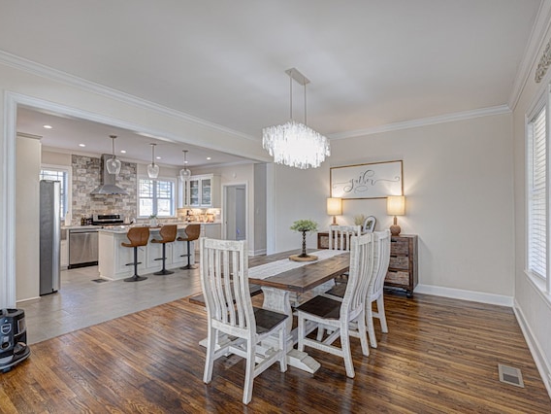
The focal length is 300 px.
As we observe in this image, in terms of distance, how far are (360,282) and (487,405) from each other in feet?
3.47

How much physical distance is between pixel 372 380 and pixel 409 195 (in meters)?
3.15

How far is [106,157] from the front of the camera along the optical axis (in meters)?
7.00

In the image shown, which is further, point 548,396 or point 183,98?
point 183,98

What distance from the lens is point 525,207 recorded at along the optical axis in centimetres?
313

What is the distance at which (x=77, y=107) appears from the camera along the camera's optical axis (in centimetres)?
307

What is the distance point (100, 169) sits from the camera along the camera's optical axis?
7.13m

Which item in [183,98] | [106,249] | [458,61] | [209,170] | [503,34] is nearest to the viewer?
[503,34]

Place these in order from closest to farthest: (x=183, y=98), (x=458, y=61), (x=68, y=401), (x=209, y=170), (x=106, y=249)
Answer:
(x=68, y=401) < (x=458, y=61) < (x=183, y=98) < (x=106, y=249) < (x=209, y=170)

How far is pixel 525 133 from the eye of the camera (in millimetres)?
3083

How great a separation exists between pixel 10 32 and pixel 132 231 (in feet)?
11.1

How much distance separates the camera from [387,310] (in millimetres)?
3767

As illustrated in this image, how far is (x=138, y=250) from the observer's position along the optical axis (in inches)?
223

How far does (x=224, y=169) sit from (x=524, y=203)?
271 inches

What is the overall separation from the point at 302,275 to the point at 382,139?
3287 mm

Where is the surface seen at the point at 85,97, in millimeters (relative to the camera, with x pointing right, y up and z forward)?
(-2032, 1167, 3158)

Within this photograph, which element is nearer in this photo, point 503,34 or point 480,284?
point 503,34

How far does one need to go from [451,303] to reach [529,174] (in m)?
1.93

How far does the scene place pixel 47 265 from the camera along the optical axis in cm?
443

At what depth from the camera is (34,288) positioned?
4190mm

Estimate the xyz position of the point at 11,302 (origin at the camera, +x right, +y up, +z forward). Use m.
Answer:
(-2.39, -0.86, 2.65)

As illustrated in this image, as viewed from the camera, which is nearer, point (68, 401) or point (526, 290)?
point (68, 401)

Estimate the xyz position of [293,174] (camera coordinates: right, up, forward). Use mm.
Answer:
(343, 631, 5859)
